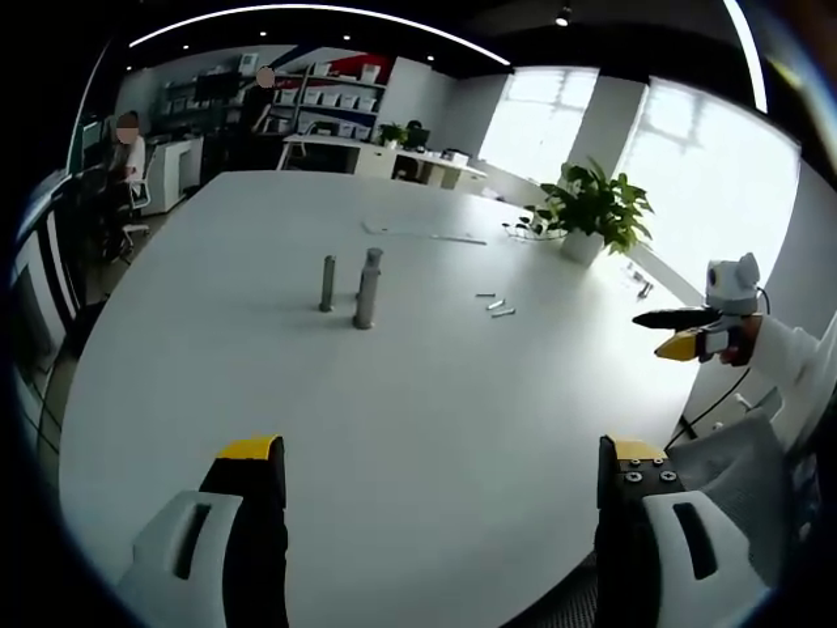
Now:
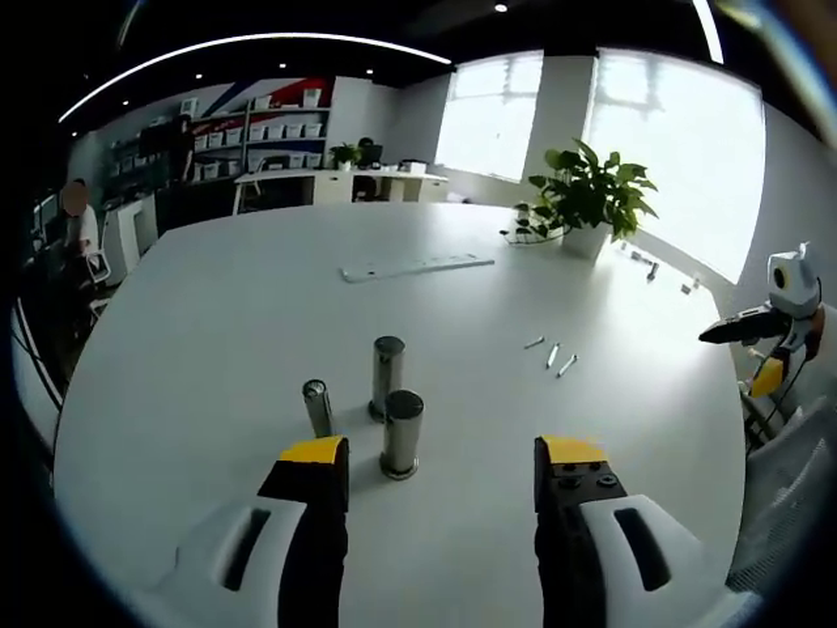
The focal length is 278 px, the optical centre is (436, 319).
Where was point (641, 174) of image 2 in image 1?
[642, 197]
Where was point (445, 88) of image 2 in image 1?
[500, 87]
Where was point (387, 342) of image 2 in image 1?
[374, 252]
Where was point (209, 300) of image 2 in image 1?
[263, 224]
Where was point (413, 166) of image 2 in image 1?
[456, 157]
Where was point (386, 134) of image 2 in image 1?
[436, 121]
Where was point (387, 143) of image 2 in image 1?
[435, 129]
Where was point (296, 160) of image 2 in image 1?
[345, 129]
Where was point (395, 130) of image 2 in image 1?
[445, 119]
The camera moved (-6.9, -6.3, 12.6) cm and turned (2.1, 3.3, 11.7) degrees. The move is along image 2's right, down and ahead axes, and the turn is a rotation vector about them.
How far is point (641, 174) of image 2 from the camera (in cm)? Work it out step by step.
In image 1: (642, 197)
Lens distortion: too large to triangulate
Estimated depth ~ 54.5 cm
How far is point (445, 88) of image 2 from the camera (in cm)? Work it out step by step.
In image 1: (500, 87)
Lens distortion: too large to triangulate
Estimated depth ~ 327.8 cm
